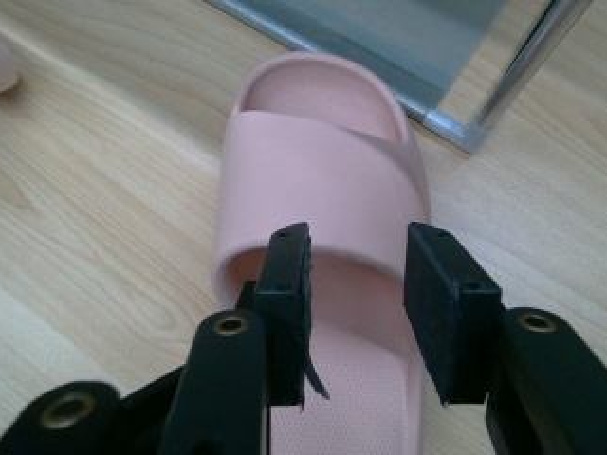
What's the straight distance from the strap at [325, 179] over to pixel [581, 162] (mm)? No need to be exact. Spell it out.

one hundred seventy-four millimetres

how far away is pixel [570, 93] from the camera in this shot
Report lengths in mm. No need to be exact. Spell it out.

two hundred forty-six millimetres

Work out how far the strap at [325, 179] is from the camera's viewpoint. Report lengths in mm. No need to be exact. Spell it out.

one hundred fifty-four millimetres

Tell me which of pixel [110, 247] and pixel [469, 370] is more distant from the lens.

pixel [110, 247]

